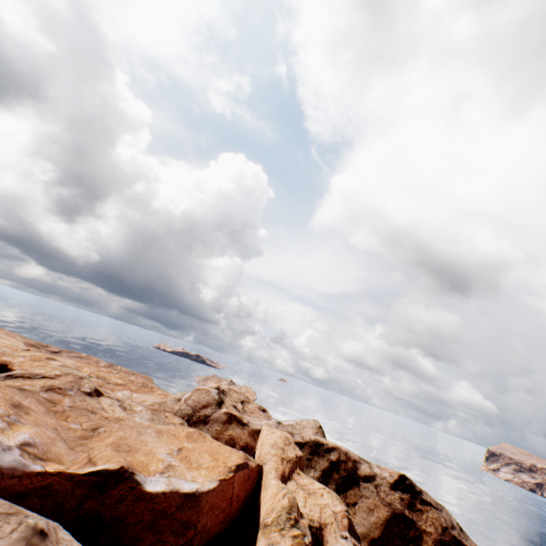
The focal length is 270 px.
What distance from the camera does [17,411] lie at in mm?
17469

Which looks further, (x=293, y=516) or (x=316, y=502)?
(x=316, y=502)

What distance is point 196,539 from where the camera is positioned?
20297 mm

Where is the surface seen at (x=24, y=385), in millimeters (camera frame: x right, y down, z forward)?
(-19614, 8848, 21531)

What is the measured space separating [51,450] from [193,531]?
37.5ft

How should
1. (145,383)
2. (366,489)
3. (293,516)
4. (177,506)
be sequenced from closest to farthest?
(177,506)
(293,516)
(366,489)
(145,383)

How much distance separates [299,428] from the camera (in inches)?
1732

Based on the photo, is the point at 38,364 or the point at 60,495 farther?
the point at 38,364

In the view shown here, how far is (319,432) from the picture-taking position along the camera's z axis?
44.3 metres

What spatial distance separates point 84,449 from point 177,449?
24.8 ft

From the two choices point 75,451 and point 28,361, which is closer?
point 75,451

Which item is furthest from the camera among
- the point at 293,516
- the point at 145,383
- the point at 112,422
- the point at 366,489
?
the point at 145,383

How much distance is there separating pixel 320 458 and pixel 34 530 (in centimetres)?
3625

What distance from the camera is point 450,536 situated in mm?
33594

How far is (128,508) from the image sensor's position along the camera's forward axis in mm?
17344

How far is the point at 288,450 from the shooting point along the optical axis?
107ft

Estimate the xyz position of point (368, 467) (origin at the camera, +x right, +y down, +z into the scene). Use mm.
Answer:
(13415, 27491, 38500)

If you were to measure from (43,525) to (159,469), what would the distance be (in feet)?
35.4

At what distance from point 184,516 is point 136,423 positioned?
11402 mm

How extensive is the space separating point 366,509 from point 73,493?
115 feet

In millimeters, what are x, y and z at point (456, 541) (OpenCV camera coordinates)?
(22476, 32801, 33375)

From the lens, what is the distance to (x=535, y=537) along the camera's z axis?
62.7 meters

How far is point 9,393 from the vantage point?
18.4m
